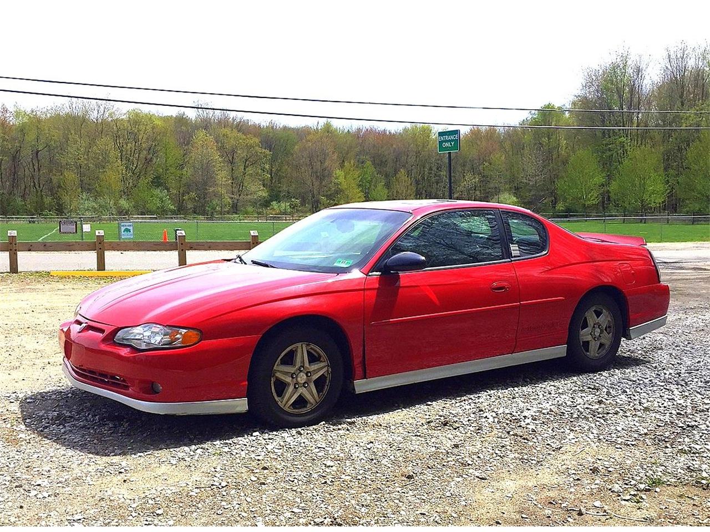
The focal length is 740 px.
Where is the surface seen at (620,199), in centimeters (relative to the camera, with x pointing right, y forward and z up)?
(2402, 6662, 605)

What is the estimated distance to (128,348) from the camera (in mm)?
4824

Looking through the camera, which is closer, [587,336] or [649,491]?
[649,491]

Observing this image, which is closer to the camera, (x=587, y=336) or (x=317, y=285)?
(x=317, y=285)

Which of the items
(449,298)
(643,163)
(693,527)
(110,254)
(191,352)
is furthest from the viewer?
(643,163)

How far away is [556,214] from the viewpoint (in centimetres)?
5200

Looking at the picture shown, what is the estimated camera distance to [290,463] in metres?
4.43

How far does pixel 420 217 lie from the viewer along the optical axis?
601 cm

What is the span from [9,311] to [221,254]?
14745mm

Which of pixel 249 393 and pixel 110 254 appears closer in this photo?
pixel 249 393

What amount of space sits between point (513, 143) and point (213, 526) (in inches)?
3124

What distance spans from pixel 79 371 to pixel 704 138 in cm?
6613

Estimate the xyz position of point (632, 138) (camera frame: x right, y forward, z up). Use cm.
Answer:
(2743, 7288, 1260)

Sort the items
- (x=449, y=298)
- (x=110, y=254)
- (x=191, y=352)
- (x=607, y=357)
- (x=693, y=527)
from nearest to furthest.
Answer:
1. (x=693, y=527)
2. (x=191, y=352)
3. (x=449, y=298)
4. (x=607, y=357)
5. (x=110, y=254)

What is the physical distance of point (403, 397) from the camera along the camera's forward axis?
5.97m

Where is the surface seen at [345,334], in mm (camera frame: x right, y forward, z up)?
(-70, 5309, -494)

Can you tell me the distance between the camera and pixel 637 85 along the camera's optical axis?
7188cm

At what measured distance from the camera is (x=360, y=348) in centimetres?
536

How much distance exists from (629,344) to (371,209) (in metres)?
3.66

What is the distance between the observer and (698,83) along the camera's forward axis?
7188 centimetres

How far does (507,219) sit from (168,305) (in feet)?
10.2

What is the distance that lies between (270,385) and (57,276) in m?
12.9

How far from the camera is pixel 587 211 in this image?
229 feet
